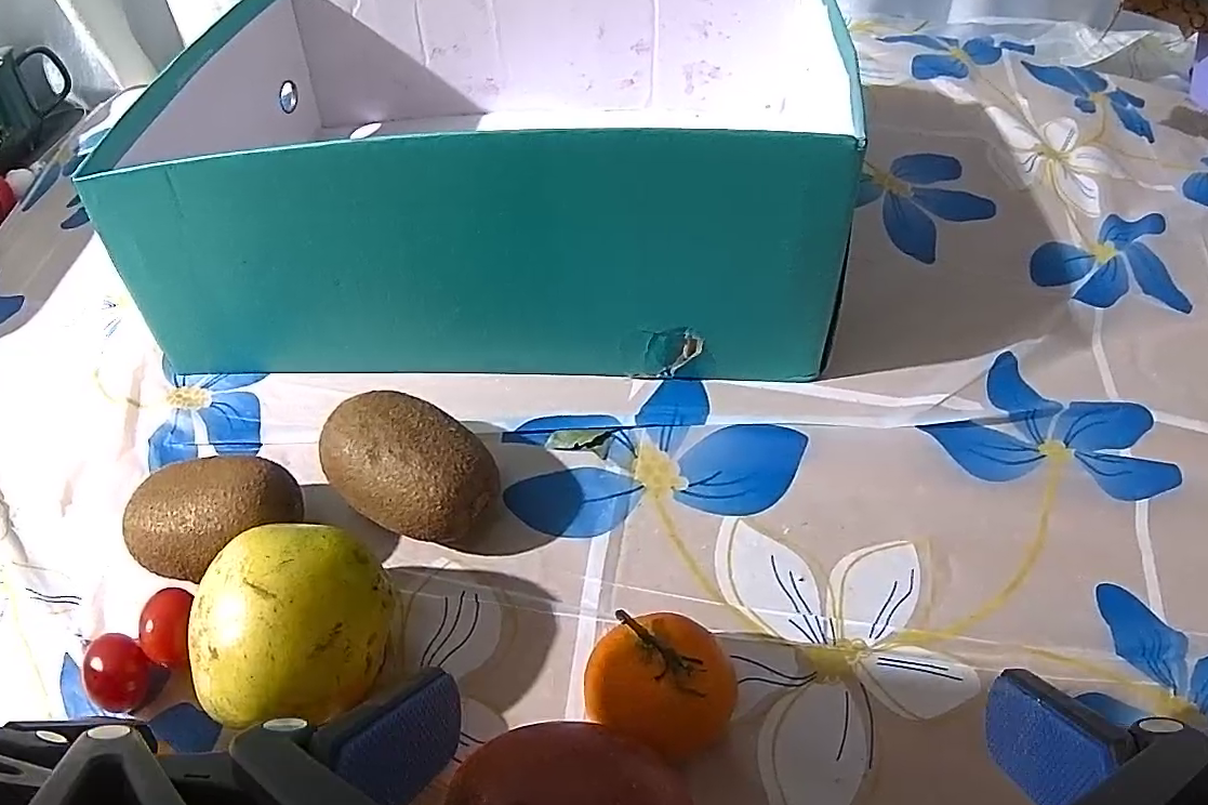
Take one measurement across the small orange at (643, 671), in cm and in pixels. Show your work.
Actual span: about 4.1 cm
Endpoints: (594, 645), (731, 718)
Span in the image = sqrt((731 - 594)^2 + (718 - 645)^2) = 155 px
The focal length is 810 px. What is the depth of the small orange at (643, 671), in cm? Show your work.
Distance from the camera = focal length * actual span / span in the image = 810 * 4.1 / 155 = 21.4 cm
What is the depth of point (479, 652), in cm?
23.9
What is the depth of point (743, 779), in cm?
22.2
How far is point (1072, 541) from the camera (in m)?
0.27
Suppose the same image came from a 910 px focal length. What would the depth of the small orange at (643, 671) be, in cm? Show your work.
Distance from the camera = focal length * actual span / span in the image = 910 * 4.1 / 155 = 24.1 cm
